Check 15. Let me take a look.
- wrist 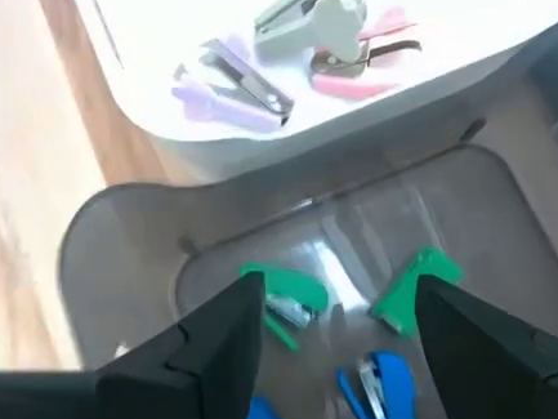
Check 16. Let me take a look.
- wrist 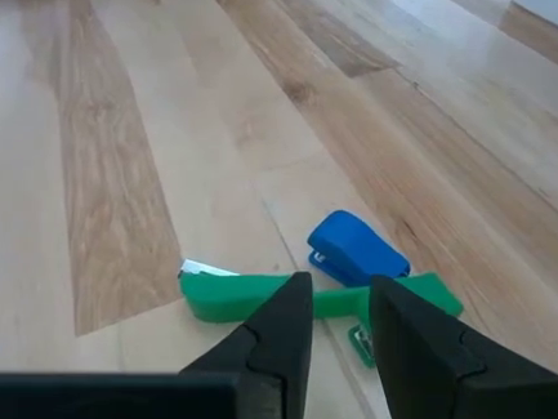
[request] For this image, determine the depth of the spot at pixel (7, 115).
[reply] 26.9 centimeters.
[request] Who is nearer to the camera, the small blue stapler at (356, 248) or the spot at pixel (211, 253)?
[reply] The small blue stapler at (356, 248).
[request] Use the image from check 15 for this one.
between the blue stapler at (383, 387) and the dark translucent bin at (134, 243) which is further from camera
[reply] The dark translucent bin.
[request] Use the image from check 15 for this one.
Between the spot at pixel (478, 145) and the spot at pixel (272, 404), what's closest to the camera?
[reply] The spot at pixel (272, 404).
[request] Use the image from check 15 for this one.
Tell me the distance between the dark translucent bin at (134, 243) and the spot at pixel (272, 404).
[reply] 9.4 centimeters.
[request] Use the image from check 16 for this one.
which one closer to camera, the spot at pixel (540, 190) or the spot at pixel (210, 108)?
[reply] The spot at pixel (540, 190).
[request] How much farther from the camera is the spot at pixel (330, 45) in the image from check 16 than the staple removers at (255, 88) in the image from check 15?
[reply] 10.3 centimeters.
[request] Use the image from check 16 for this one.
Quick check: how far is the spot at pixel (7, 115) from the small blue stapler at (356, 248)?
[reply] 23.7 centimeters.
